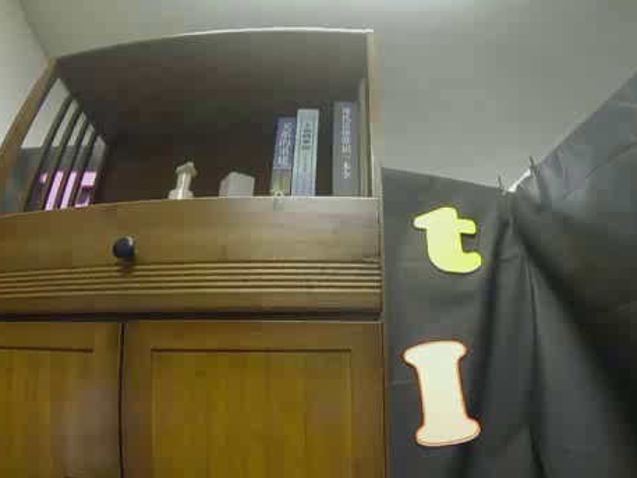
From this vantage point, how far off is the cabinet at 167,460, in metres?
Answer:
I'd estimate 0.378 m.
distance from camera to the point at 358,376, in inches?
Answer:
Somewhere near 16.5 in.
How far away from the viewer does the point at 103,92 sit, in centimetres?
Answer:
Estimated at 82.3 cm.
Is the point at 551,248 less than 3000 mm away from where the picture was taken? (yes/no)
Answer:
yes
